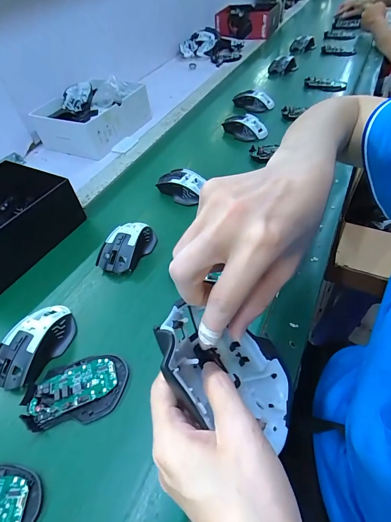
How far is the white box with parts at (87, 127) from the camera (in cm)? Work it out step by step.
Edges: (41, 142), (147, 90)
True span ≈ 31.0 cm
Span in pixels = √((147 − 41)² + (142 − 90)²) = 118 px
Focal length ≈ 290 px
Distance from the camera = focal length × true span / span in pixels = 290 × 31.0 / 118 = 76.2 cm
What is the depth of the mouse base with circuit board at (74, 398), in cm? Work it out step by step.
Edges: (20, 415), (128, 378)
True span ≈ 13.2 cm
Span in pixels = √((128 − 20)² + (415 − 378)²) = 114 px
Distance from the camera = focal length × true span / span in pixels = 290 × 13.2 / 114 = 33.6 cm
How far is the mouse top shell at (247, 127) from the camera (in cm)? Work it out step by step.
Edges: (224, 131), (264, 125)
True span ≈ 9.7 cm
Span in pixels = √((264 − 224)² + (131 − 125)²) = 40 px
Distance from the camera = focal length × true span / span in pixels = 290 × 9.7 / 40 = 70.3 cm
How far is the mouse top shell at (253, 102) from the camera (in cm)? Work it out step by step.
Edges: (232, 101), (273, 101)
True span ≈ 11.1 cm
Span in pixels = 273 − 232 = 41 px
Distance from the camera = focal length × true span / span in pixels = 290 × 11.1 / 41 = 78.5 cm
